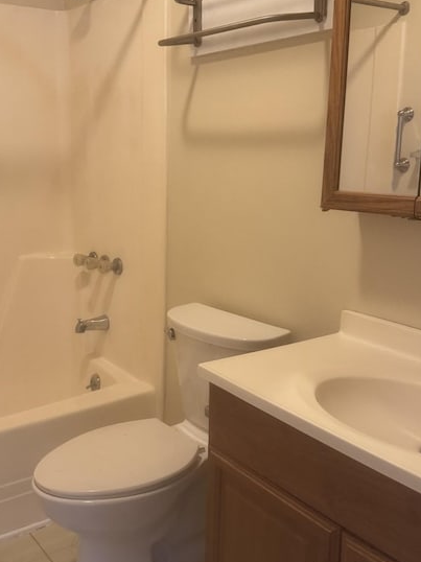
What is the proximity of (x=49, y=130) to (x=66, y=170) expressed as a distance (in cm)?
19

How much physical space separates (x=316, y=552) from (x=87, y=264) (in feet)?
5.52

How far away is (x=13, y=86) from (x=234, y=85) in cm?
121

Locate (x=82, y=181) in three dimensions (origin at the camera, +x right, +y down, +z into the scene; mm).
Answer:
(-568, -441, 2685)

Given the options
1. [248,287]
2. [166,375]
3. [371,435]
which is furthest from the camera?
[166,375]

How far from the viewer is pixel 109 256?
2.54m

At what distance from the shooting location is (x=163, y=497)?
1660 millimetres

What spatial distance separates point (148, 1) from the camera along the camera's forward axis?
2105 millimetres

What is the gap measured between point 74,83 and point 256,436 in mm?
1941

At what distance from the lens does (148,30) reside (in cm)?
213

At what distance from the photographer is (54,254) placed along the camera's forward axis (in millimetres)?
2775

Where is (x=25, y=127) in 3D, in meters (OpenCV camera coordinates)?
(-0.81, -0.67, 2.64)

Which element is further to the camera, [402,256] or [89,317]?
[89,317]

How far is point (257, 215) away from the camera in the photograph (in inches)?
71.5

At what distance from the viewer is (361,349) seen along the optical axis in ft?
4.92

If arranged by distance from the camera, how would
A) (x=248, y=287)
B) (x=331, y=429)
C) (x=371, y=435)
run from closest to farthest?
(x=331, y=429)
(x=371, y=435)
(x=248, y=287)

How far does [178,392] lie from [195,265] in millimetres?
484

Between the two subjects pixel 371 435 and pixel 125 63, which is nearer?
pixel 371 435

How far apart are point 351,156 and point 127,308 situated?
49.2 inches

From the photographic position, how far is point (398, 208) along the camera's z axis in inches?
52.7

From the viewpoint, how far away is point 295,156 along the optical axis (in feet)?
5.49

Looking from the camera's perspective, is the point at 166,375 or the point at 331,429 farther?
the point at 166,375

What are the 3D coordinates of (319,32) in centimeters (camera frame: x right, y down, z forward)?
(27, -62, 155)
